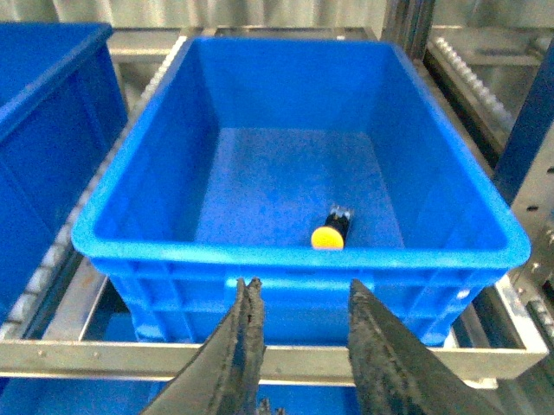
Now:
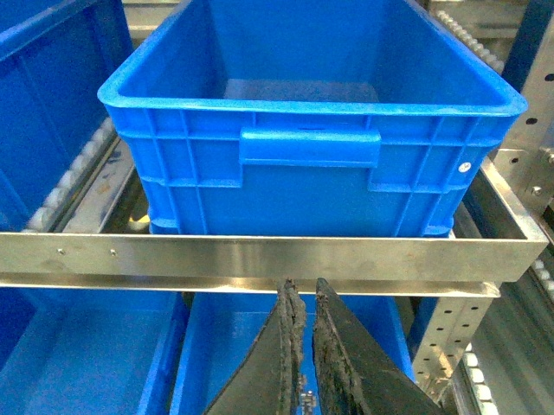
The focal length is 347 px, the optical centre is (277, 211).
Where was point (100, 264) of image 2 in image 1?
[84, 364]
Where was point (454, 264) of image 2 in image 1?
[450, 369]
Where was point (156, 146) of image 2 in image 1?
[136, 282]
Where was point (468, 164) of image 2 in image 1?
[467, 291]
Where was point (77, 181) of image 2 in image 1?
[61, 258]
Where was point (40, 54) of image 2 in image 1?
[19, 138]
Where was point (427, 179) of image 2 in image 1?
[422, 304]
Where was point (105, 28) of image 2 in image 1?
[91, 84]
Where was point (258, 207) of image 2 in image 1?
hidden
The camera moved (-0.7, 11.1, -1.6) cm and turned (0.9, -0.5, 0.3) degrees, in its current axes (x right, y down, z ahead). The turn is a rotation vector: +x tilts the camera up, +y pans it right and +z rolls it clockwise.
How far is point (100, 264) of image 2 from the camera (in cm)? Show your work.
In image 1: (84, 364)
Lens distortion: small
Corrected for the turn = (84, 364) rotated by (-0.9, 0.5, -0.3) degrees = (87, 371)
Parallax in y = 371 - 264 = 107 px
Pixels from centre = 371 - 211 = 160 px
Depth = (focal length * move down - pixels from centre * move ahead) / parallax = (347 * 11.1 - 160 * (-1.6)) / 107 = (3851.7 - (-256)) / 107 = 4107.7 / 107 = 38.4 cm
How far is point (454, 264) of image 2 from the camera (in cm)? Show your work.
In image 1: (450, 369)
Lens distortion: small
Corrected for the turn = (450, 369) rotated by (-0.9, 0.5, -0.3) degrees = (456, 375)
Parallax in y = 375 - 264 = 111 px
Pixels from centre = 375 - 211 = 164 px
Depth = (focal length * move down - pixels from centre * move ahead) / parallax = (347 * 11.1 - 164 * (-1.6)) / 111 = (3851.7 - (-262.4)) / 111 = 4114.1 / 111 = 37.1 cm
